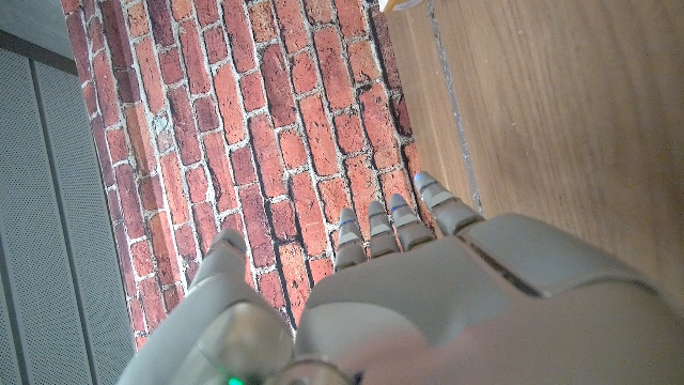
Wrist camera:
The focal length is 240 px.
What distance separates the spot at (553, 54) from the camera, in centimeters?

That's 12.4 centimeters.

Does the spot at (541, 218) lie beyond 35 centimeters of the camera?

No.

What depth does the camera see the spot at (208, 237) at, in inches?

It's roughly 23.9 inches from the lens.

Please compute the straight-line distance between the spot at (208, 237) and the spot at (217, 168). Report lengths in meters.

That's roughly 0.164 meters.

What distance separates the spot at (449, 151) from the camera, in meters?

Its depth is about 0.315 meters.

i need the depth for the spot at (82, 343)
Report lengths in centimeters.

Around 103.5 centimeters.

